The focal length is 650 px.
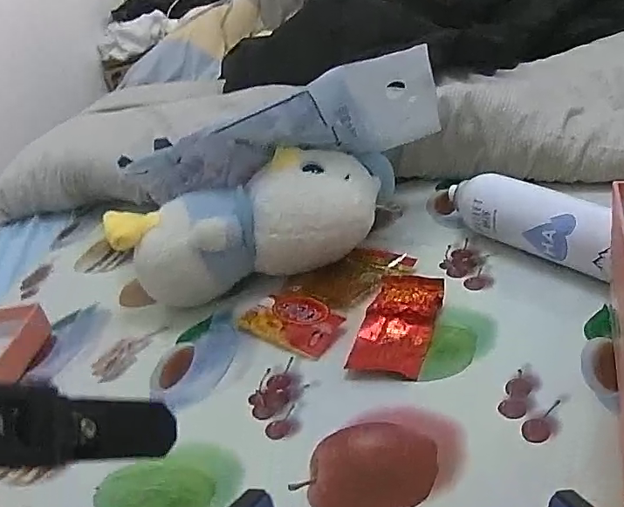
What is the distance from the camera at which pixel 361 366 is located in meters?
0.46

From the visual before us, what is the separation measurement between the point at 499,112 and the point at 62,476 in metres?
0.53

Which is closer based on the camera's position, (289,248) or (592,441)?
(592,441)

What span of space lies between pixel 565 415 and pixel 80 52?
1.85m

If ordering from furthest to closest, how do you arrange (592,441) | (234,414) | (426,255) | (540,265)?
(426,255) → (540,265) → (234,414) → (592,441)

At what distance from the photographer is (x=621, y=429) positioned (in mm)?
351

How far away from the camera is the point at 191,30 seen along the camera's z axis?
1458mm

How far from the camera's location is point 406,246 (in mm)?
605

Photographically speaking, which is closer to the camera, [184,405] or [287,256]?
[184,405]

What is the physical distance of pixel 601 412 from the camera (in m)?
0.38

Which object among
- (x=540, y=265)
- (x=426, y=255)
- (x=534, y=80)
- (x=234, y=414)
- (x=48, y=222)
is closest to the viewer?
(x=234, y=414)

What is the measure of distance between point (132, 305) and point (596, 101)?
1.783 feet

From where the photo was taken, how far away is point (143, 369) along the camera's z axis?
53.3 centimetres

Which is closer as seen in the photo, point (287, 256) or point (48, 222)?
point (287, 256)

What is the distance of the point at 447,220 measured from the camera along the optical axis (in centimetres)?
63.2

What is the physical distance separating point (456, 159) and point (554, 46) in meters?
0.27

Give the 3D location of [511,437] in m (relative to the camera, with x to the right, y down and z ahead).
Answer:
(0.123, 0.113, 0.376)

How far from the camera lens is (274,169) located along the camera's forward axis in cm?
58.2

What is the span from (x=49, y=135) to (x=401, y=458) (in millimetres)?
840

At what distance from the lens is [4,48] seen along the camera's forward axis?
151.0 centimetres

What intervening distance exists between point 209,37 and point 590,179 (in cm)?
106.9

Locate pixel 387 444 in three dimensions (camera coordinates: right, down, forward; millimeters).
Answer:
(47, 121, 399)

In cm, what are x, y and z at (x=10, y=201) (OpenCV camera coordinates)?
(-47.9, -9.5, 94.8)
